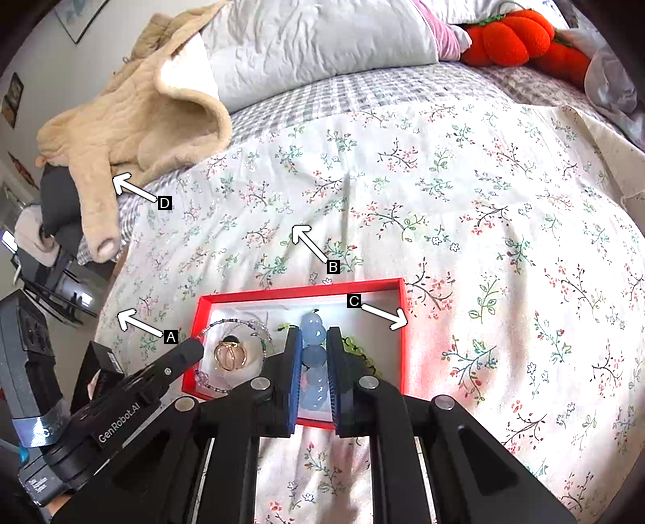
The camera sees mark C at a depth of 133 mm.
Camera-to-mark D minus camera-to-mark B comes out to 372 mm.
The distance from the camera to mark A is 352 mm.
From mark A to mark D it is 681 mm.
